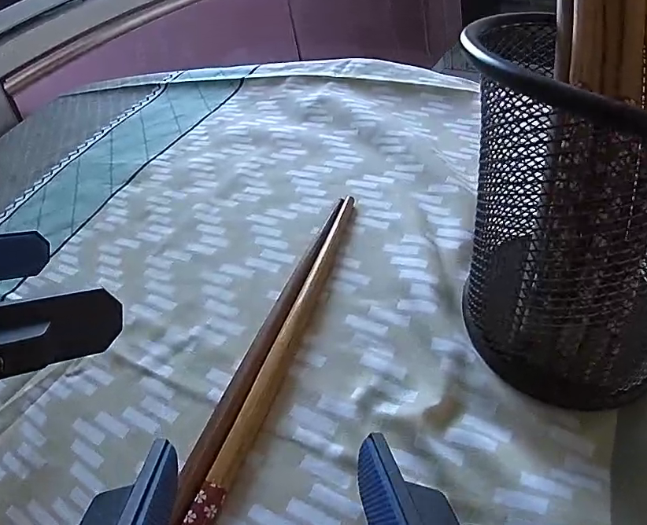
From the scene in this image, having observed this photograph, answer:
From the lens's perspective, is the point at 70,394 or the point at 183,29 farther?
the point at 183,29

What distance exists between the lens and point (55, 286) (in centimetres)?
21.4

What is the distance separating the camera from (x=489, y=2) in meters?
1.993

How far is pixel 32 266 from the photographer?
0.167m

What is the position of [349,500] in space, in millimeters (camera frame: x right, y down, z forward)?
(8, 66, 123)

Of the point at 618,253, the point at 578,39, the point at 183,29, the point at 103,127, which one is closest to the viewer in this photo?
the point at 618,253

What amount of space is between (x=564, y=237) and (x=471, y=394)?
2.38 inches

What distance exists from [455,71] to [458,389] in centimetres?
247.3

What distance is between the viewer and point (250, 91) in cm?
35.6

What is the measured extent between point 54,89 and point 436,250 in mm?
638

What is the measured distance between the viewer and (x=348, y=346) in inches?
6.48

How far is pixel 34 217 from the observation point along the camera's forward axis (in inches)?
10.74

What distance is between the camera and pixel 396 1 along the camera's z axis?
167.2 cm

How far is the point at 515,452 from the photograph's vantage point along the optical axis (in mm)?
125

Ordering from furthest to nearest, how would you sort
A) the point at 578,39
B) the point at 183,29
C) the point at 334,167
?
1. the point at 183,29
2. the point at 334,167
3. the point at 578,39

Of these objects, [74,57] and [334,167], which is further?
[74,57]

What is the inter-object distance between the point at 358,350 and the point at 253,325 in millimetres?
41

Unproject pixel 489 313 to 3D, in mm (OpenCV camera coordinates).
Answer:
(53, 15, 147)

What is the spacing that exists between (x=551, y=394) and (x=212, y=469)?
4.21 inches

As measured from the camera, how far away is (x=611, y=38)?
0.391ft

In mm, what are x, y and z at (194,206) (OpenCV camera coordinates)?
(-67, -30, 247)

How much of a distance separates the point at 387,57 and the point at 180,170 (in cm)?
160.1

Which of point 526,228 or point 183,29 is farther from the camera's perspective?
point 183,29
